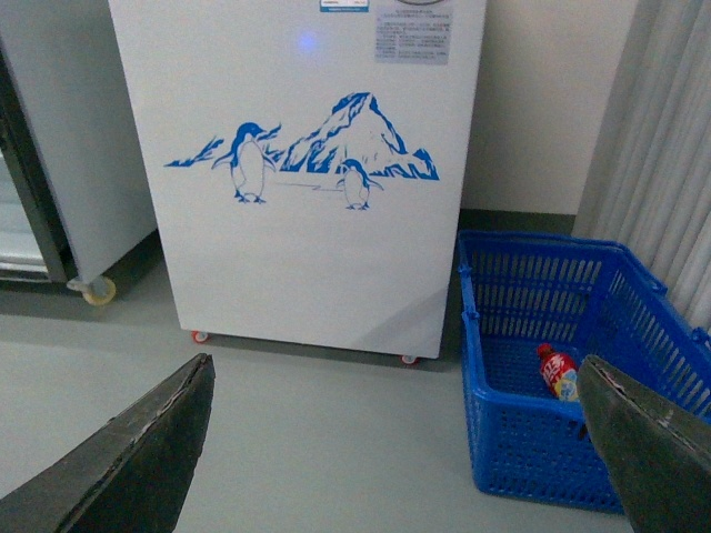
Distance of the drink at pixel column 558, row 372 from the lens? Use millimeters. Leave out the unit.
787
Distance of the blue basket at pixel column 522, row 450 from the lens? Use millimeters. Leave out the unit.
606
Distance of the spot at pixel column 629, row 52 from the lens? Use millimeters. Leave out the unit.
883
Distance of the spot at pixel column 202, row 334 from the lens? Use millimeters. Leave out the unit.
957
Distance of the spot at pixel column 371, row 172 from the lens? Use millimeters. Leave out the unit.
681
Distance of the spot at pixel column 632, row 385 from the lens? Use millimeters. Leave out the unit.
87
